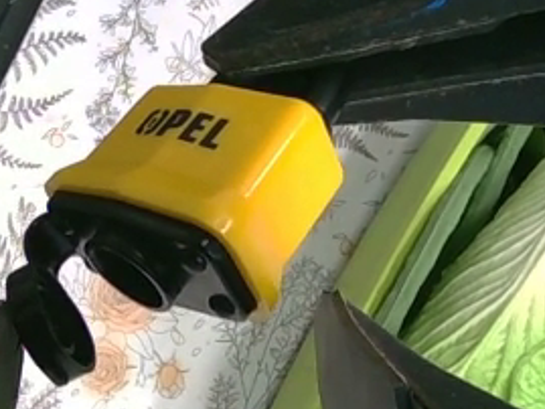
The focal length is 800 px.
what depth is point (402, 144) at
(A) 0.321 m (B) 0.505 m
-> B
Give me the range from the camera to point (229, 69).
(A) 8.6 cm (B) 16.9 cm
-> B
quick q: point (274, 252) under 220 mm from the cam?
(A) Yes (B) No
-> A
